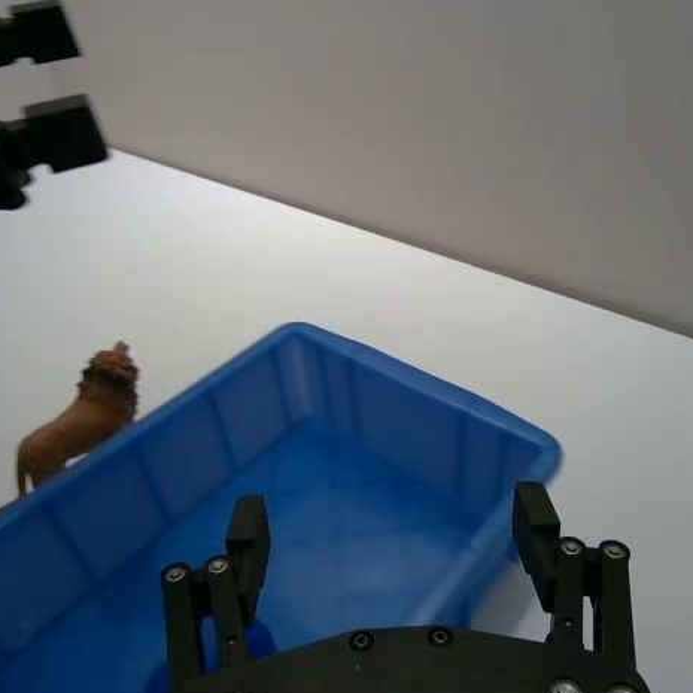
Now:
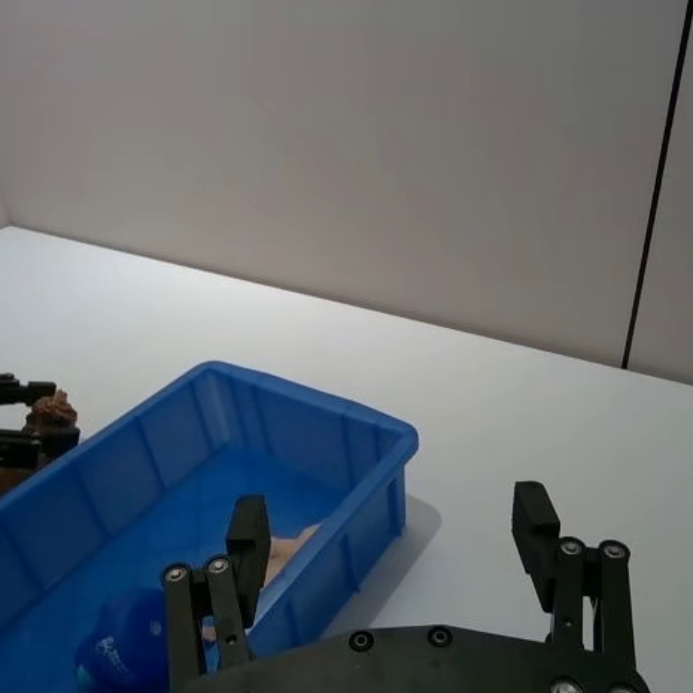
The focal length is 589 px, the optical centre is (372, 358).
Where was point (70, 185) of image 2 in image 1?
[139, 92]
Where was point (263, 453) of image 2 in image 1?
[349, 434]
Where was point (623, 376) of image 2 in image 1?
out of view
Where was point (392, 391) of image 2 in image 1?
[500, 368]
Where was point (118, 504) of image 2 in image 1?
[183, 485]
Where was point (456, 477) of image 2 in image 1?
[582, 489]
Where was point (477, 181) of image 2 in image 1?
[636, 117]
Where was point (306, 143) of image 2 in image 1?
[418, 56]
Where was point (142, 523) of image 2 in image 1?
[208, 507]
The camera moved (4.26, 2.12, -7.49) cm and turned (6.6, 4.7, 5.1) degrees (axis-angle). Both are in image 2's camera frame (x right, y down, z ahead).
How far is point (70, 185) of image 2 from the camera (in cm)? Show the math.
In image 1: (139, 92)
Lens distortion: small
Corrected for the turn = (139, 92) rotated by (-6.6, -4.7, -5.1) degrees = (73, 185)
Parallax in x = 73 - 70 = 3 px, too small to triangulate
Estimated depth ~ 80.6 cm
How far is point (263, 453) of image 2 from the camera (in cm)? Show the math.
In image 1: (349, 434)
Lens distortion: small
Corrected for the turn = (349, 434) rotated by (-6.6, -4.7, -5.1) degrees = (309, 509)
Parallax in y = 509 - 453 = 56 px
Pixels from centre = 509 - 358 = 151 px
Depth = (focal length * move down - pixels from centre * move ahead) / parallax = (589 * 2.12 - 151 * (-7.49)) / 56 = (1248.68 - (-1130.99)) / 56 = 2379.67 / 56 = 42.5 cm
